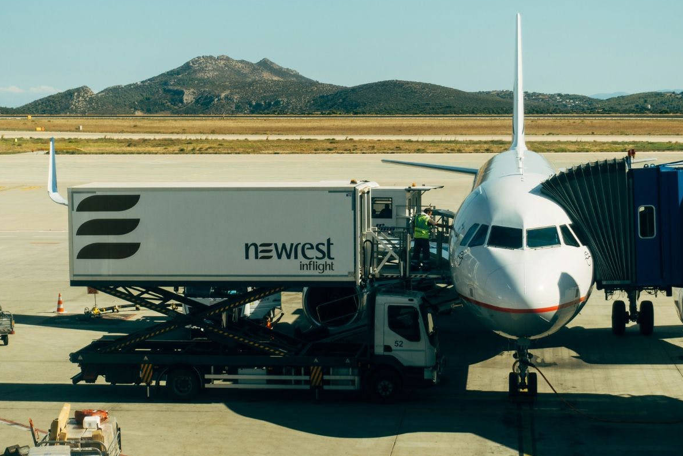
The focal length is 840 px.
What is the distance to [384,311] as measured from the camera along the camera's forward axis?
20873 mm

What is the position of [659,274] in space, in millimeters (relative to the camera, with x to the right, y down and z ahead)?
(7681, 1117, 20490)

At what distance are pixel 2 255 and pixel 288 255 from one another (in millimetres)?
26579

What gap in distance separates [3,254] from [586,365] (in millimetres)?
30561

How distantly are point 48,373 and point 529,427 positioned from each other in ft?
44.0

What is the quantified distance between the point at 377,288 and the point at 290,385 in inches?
148

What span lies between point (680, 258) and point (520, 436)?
239 inches

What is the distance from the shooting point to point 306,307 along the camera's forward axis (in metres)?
25.6

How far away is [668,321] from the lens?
96.3 ft

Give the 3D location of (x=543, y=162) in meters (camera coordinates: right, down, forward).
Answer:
(6.78, -2.21, 28.44)

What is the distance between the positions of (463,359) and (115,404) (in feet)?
33.4

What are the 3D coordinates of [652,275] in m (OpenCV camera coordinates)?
(7.52, 1.16, 20.50)

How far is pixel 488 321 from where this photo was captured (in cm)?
1930

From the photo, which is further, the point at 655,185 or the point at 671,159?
the point at 671,159

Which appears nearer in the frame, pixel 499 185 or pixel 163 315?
pixel 499 185

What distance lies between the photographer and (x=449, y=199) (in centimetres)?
5834

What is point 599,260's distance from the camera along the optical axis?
68.4 feet

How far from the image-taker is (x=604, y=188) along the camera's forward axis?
21.1 metres

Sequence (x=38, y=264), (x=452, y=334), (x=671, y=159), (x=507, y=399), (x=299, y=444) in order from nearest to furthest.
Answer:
(x=299, y=444), (x=507, y=399), (x=452, y=334), (x=38, y=264), (x=671, y=159)

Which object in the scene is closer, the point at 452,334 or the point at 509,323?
the point at 509,323

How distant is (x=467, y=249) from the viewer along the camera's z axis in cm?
2038

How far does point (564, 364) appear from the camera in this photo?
24409 millimetres

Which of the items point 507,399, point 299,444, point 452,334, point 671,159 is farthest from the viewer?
point 671,159
